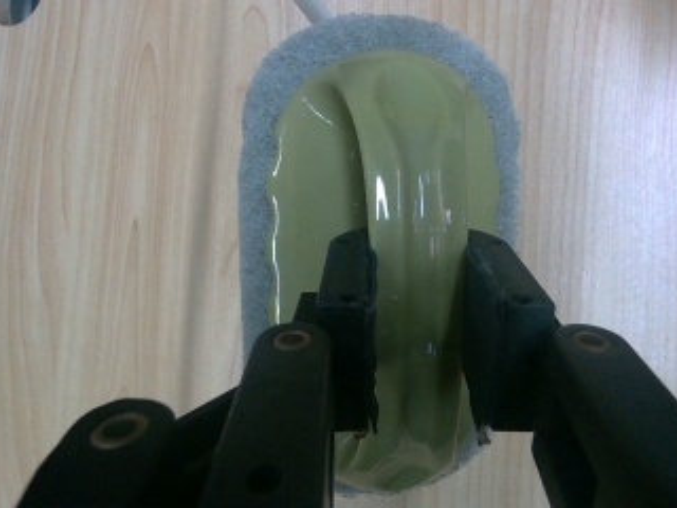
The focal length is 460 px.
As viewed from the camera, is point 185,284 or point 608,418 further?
point 185,284

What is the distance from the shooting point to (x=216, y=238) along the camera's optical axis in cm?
24.6

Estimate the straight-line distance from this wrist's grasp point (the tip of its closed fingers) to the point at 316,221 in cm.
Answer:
2.6

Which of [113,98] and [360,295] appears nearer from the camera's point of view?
[360,295]

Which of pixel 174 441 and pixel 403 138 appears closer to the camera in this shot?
pixel 174 441

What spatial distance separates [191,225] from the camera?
0.251 m

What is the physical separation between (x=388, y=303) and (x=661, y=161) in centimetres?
15.8

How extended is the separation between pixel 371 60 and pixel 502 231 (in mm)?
64

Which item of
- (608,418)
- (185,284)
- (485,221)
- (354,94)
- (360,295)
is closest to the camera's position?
(608,418)

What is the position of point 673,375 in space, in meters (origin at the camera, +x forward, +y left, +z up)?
(0.176, -0.137, -0.050)

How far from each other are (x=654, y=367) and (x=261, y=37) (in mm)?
242

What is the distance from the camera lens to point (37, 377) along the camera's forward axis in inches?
11.11

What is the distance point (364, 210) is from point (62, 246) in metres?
0.240

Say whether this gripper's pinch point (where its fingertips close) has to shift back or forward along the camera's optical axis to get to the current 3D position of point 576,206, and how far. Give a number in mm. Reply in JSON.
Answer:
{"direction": "forward", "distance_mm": 79}

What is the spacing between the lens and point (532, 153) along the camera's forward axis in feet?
0.643

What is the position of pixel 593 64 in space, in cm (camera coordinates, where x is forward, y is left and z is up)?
(18.9, -11.0, 8.2)

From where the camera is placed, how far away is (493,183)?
0.124 metres

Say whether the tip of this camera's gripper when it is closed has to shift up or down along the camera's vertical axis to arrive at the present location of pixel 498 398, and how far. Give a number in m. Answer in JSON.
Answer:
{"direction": "down", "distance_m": 0.023}

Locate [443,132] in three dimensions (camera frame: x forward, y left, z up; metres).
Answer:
(0.098, -0.023, 0.026)

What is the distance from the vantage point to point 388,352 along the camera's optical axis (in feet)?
0.308

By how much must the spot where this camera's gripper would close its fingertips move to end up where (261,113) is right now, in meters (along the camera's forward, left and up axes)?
(0.014, 0.039, 0.040)

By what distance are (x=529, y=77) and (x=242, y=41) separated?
0.148 metres

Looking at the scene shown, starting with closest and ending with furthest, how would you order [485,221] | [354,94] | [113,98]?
[354,94] → [485,221] → [113,98]

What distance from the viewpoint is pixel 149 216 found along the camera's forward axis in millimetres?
260

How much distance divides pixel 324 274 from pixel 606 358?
0.048m

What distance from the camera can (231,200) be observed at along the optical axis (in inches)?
9.60

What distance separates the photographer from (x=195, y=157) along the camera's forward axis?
0.252 meters
